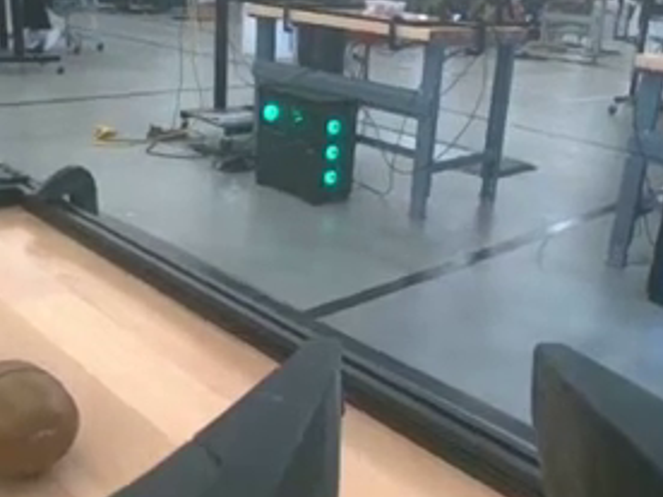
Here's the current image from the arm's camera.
Checking: how far is the spot at x=407, y=452 from my camera right now? Answer in millimetres.
Roughly 432 mm.
how far is the spot at x=407, y=452 from the spot at x=133, y=399 in real life
Answer in millimetres.
Roughly 165 mm.
what is distance of the spot at x=368, y=205 to the camera
Answer in millimetres.
Roughly 3502 mm.
How far back from the spot at x=133, y=399 is the spot at x=299, y=118 along the optical axis? Answer in millimetres.
Roughly 3028 mm.
